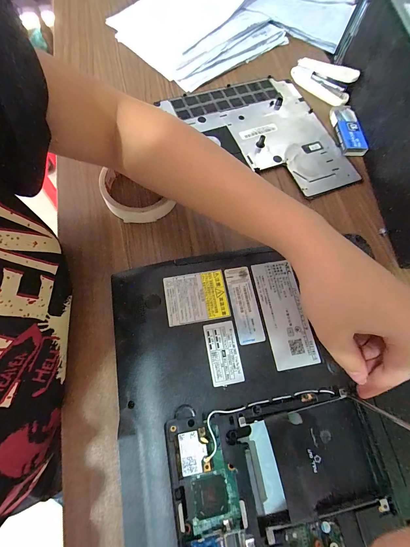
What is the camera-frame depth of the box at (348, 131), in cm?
34.1
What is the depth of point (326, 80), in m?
0.35
